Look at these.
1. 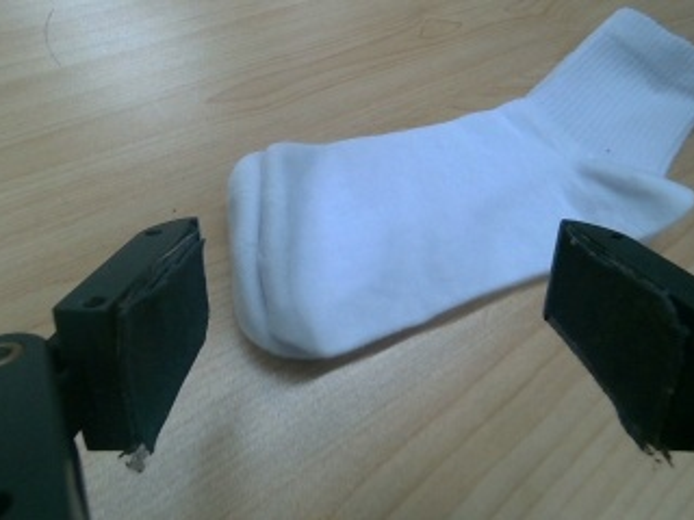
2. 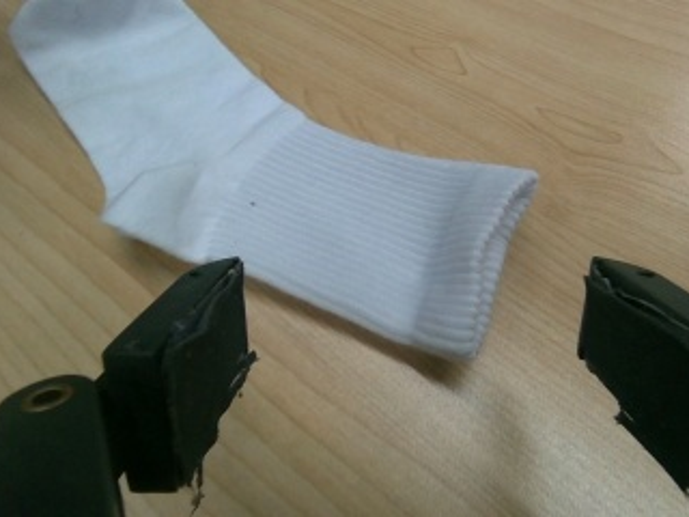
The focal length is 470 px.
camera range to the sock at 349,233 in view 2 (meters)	0.168
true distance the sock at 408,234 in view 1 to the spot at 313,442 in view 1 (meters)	0.080
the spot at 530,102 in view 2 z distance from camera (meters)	0.200
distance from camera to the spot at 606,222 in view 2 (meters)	0.168
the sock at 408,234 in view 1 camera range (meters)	0.175
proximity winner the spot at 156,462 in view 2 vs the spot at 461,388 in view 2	spot at 156,462 in view 2
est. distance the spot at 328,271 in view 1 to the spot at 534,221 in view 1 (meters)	0.086
